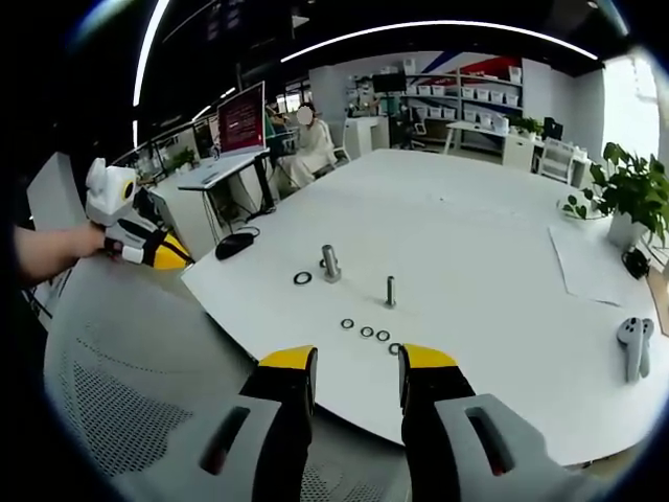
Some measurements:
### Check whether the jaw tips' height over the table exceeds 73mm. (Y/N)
Y

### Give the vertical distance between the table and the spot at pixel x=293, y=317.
0mm

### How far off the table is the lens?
276mm

